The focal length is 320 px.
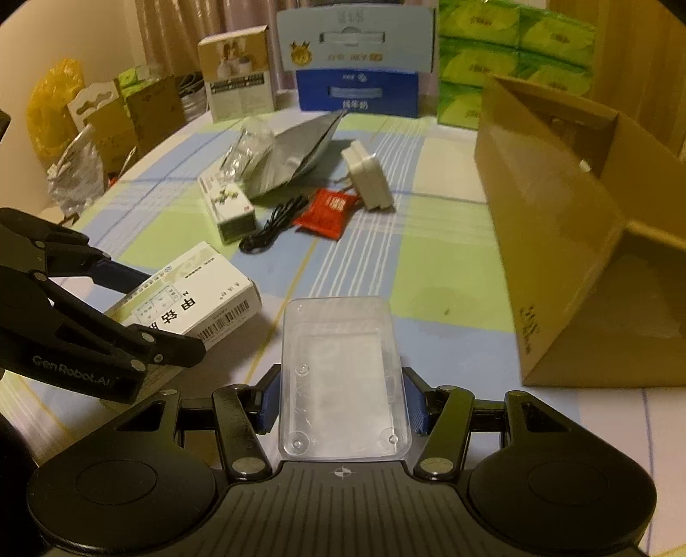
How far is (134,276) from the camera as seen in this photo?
191 millimetres

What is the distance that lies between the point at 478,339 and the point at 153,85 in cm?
142.1

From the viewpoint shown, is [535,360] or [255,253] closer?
[535,360]

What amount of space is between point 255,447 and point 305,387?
0.205 feet

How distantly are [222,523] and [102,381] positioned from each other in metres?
0.089

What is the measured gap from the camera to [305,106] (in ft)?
1.750

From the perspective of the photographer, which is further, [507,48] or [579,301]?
[507,48]

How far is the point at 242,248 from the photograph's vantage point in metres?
0.279

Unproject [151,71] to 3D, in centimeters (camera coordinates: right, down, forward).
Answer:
(-86.3, -102.4, 100.0)

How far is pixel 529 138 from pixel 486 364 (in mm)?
160

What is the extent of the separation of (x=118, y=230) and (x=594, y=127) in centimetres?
63.7

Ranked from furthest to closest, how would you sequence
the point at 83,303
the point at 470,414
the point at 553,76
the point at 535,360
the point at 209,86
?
1. the point at 209,86
2. the point at 553,76
3. the point at 535,360
4. the point at 83,303
5. the point at 470,414

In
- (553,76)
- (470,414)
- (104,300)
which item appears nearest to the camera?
(470,414)

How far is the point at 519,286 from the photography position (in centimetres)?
20.6

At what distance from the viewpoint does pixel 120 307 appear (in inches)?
7.26

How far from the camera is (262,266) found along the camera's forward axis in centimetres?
26.7

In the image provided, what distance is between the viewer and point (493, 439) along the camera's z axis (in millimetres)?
146

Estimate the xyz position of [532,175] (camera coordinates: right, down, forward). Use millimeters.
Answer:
(129, -82, 179)

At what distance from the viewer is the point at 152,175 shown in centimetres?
42.5

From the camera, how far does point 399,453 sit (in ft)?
0.350

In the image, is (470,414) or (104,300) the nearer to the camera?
(470,414)

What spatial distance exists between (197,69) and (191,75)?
0.194m

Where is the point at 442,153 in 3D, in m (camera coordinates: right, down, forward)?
(0.139, -0.197, 0.398)
